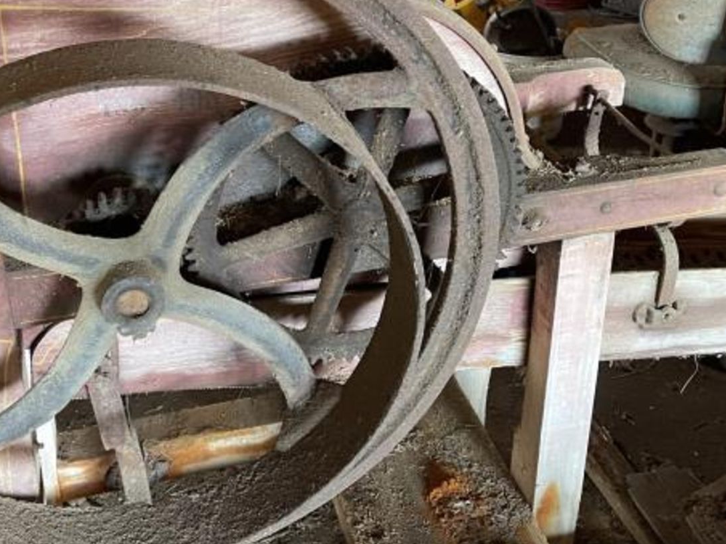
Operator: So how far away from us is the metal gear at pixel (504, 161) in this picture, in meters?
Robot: 2.12
